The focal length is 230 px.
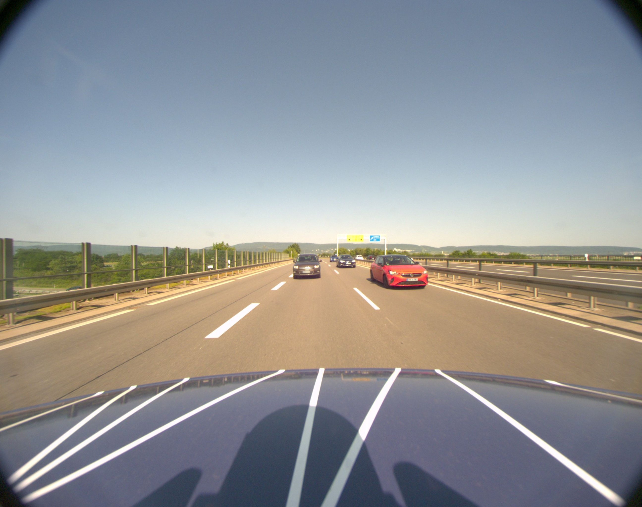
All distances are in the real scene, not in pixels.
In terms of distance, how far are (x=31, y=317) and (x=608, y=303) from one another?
13.9 meters

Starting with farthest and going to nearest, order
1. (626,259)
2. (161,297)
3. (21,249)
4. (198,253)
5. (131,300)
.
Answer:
(626,259) → (198,253) → (161,297) → (131,300) → (21,249)

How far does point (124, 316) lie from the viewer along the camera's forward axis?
6747 millimetres

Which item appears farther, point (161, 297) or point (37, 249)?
point (161, 297)

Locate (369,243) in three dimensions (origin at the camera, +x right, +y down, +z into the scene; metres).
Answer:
(15.08, -4.03, 71.29)

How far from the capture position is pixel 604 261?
17.0 m

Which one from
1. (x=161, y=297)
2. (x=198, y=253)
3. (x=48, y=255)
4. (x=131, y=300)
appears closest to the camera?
(x=48, y=255)

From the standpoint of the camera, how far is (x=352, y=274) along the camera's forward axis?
17.6 meters

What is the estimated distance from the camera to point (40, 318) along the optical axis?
20.1 feet

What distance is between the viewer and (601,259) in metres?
17.3

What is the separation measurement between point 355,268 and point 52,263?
70.2 feet

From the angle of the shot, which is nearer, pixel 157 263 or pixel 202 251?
pixel 157 263

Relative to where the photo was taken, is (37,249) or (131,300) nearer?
(37,249)

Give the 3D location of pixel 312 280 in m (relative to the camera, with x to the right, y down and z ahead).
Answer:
(-0.60, 1.58, 14.73)

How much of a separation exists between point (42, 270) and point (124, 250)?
281 cm

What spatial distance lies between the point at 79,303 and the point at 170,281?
12.4 feet

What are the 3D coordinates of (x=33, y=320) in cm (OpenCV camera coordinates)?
(-767, 171, 598)

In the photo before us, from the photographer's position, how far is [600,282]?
1197cm

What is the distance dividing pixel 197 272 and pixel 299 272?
6.97 m

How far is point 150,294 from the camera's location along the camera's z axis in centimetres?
1002

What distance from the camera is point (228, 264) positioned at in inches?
657

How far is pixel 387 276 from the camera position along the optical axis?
10.9 metres

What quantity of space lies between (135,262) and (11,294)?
405cm
